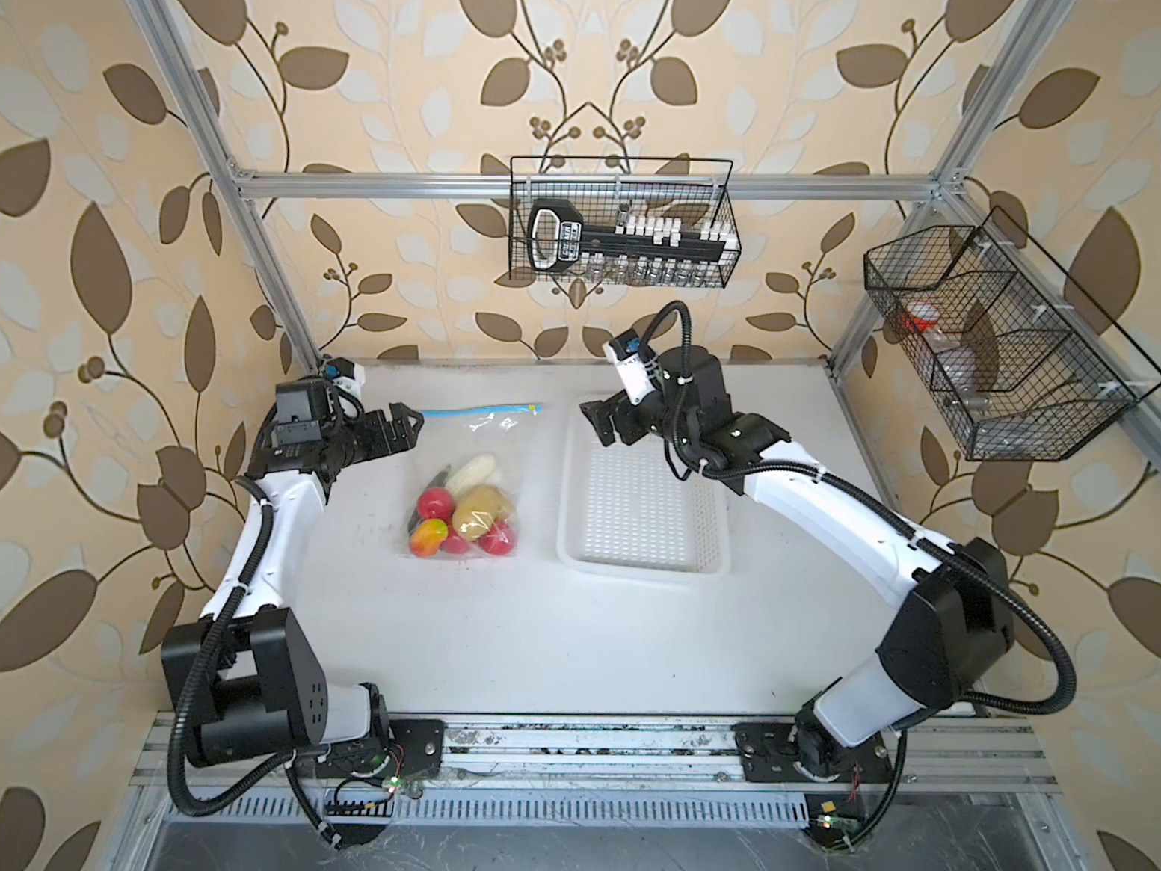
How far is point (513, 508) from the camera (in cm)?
99.4
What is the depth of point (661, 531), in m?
0.967
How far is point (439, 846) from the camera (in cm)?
68.8
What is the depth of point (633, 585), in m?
0.905
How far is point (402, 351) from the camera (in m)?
1.236
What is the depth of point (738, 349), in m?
1.233
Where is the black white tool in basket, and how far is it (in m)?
(558, 238), 0.849 m
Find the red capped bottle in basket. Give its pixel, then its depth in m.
(921, 315), 0.821 m
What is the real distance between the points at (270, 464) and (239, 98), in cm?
62.7
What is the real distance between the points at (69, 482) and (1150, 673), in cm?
125.4
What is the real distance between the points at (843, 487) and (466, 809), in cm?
61.6
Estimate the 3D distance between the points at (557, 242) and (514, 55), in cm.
26.7
